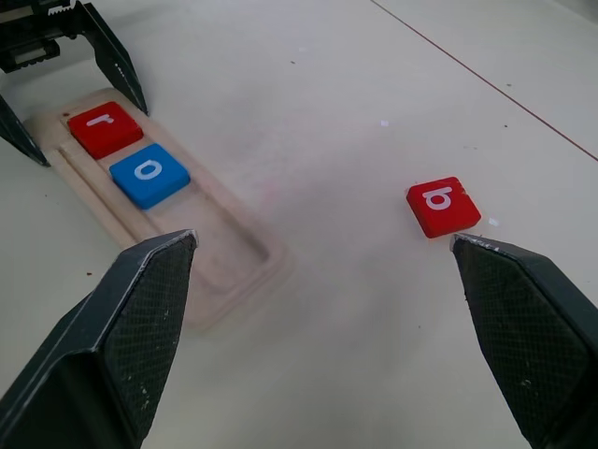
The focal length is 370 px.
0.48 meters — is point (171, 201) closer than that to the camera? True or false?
true
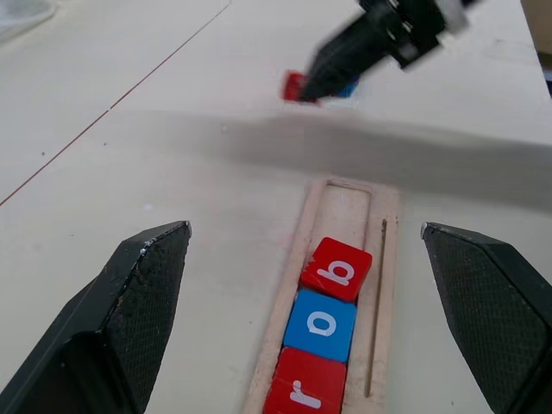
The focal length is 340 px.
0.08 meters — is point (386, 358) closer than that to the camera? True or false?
false
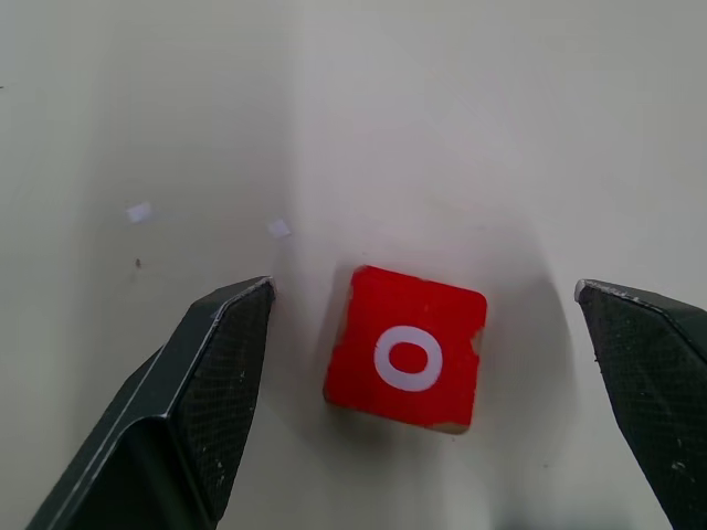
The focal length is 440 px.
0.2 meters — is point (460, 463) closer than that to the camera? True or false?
true
